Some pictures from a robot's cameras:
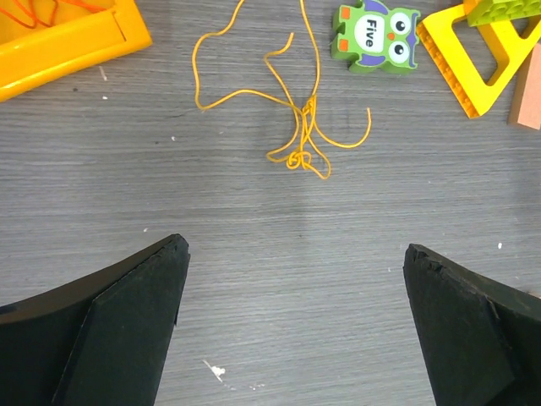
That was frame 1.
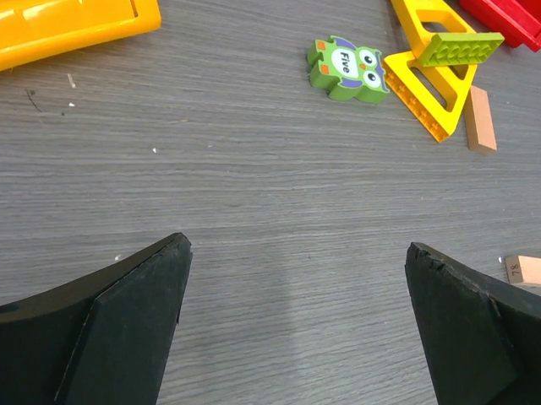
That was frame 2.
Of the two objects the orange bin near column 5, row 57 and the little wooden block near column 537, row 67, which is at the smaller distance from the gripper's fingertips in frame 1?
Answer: the orange bin
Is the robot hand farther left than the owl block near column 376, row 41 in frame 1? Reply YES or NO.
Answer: YES
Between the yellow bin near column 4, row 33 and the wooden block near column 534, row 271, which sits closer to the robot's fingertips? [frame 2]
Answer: the yellow bin
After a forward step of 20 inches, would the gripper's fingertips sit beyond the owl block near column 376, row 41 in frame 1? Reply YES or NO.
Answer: YES
